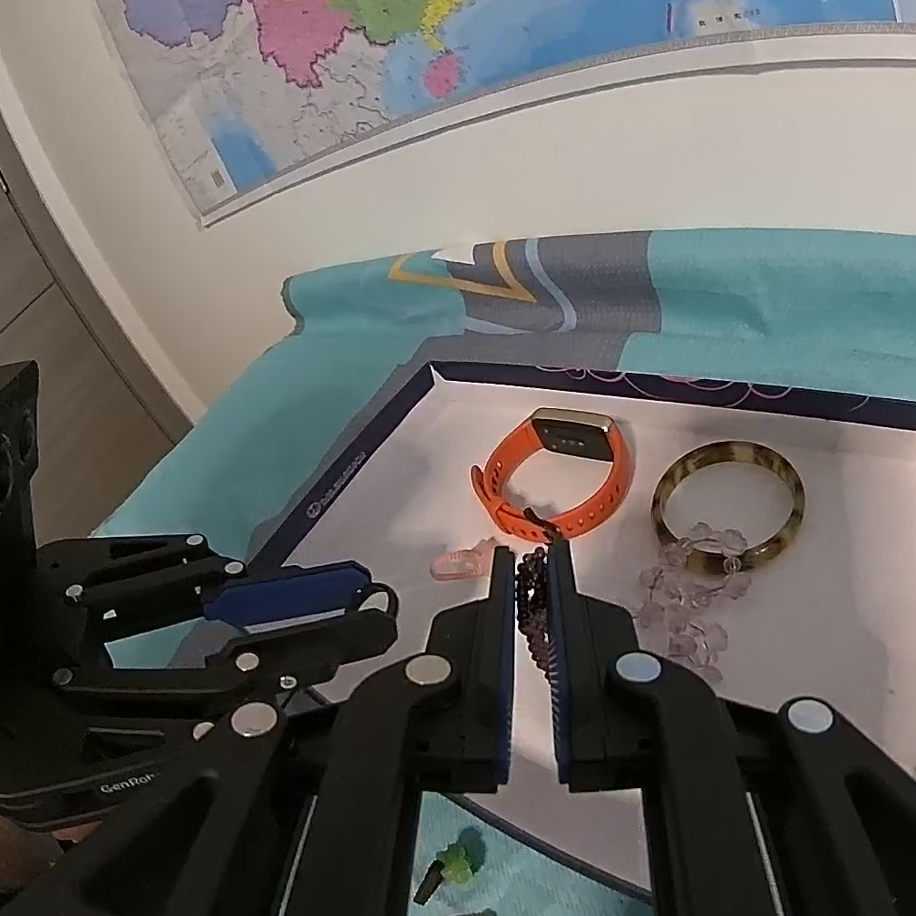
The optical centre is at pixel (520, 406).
Q: how far is the orange watch from the camera along each axis (x forward, y left, z up)? give three numbers in millimeters.
A: (254, -16, -2)
